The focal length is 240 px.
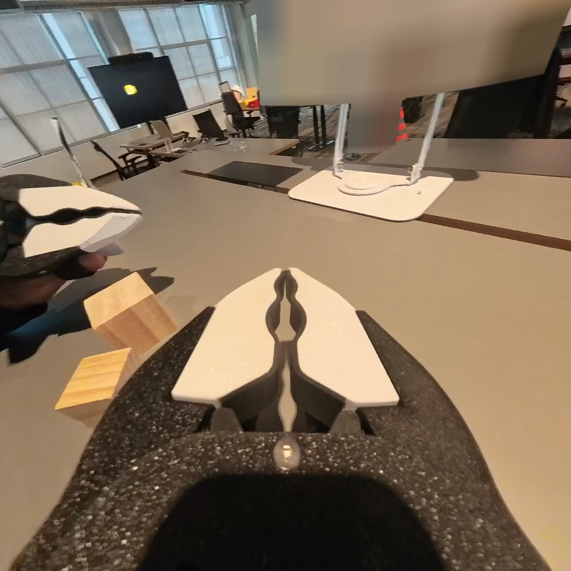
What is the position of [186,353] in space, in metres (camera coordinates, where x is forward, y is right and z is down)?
(0.074, -0.031, 0.021)

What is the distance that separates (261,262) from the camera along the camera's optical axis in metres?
0.300

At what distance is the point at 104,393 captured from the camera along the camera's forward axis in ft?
0.519

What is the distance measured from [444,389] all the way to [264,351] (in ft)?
0.490

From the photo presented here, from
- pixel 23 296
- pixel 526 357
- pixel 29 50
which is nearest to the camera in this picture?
pixel 526 357

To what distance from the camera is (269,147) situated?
8.475ft

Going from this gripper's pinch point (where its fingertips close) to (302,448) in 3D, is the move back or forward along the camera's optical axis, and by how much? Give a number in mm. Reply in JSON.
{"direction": "back", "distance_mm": 94}

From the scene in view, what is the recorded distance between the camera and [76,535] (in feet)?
0.126

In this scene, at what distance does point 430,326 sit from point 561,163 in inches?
68.25

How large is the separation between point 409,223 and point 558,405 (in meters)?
0.221

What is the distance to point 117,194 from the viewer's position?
62.0 cm

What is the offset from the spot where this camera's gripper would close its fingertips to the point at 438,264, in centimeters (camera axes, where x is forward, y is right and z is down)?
(10.1, 15.6, -1.1)

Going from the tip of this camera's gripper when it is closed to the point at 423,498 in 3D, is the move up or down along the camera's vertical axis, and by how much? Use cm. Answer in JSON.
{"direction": "down", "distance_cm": 4.9}

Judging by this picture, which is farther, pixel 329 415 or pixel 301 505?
pixel 329 415

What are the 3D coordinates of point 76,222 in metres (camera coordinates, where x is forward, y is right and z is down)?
(0.208, -0.182, -0.054)

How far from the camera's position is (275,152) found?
96.75 inches

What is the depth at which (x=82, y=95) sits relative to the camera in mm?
4897

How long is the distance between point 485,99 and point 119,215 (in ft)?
8.777

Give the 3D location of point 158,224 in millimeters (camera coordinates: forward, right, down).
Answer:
(439, -233, -111)

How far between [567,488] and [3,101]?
7354mm

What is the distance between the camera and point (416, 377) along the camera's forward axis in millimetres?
68

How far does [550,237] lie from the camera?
24.4 cm

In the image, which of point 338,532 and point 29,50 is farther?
point 29,50

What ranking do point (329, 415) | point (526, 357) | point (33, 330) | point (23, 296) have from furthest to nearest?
point (33, 330) > point (23, 296) > point (526, 357) > point (329, 415)

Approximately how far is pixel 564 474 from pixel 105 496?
0.200 m

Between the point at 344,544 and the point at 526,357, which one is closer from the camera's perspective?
the point at 344,544

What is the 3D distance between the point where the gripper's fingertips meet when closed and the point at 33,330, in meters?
0.331
